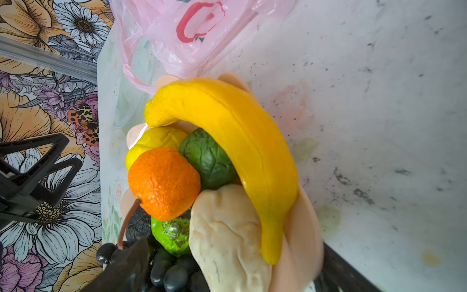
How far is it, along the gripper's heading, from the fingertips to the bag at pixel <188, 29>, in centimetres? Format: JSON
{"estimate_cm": 15.0}
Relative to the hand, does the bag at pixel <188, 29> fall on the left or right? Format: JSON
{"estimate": "left"}
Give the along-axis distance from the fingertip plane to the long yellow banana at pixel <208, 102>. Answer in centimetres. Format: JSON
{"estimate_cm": 1.9}
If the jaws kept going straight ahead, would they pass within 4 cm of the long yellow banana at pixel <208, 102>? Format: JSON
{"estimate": false}
